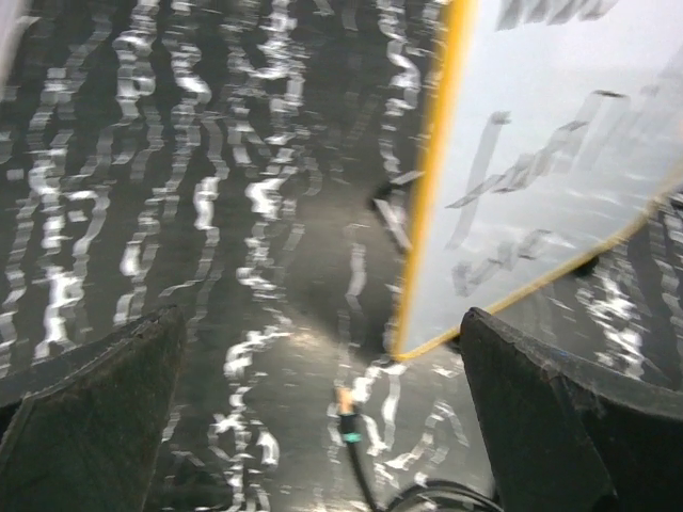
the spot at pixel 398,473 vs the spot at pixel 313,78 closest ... spot at pixel 398,473
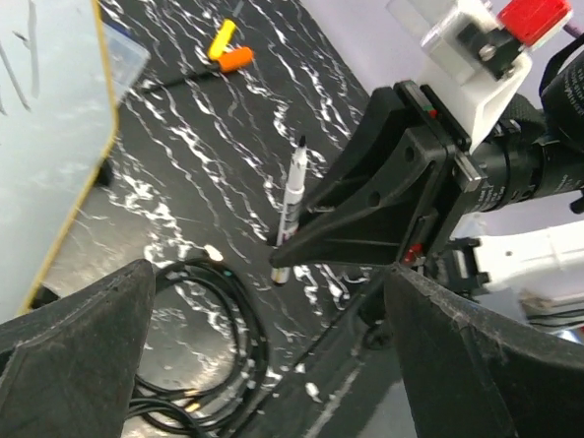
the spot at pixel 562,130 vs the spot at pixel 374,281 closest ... spot at pixel 562,130
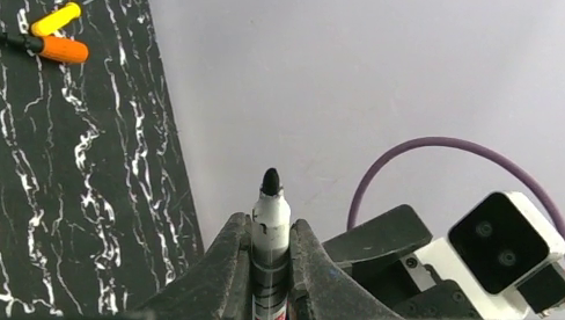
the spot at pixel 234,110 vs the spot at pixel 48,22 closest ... spot at pixel 48,22
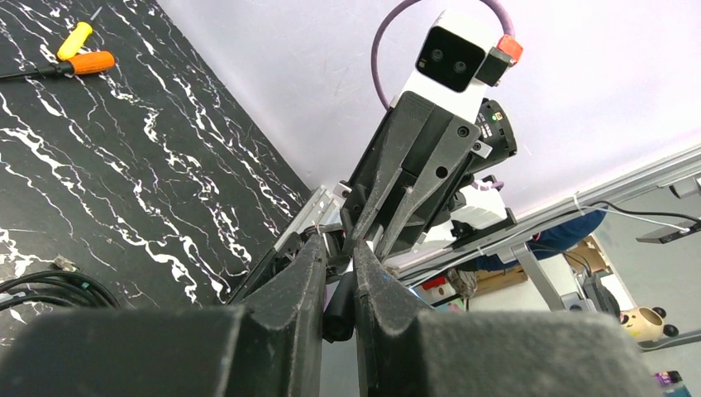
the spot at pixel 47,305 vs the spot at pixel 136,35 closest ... spot at pixel 47,305
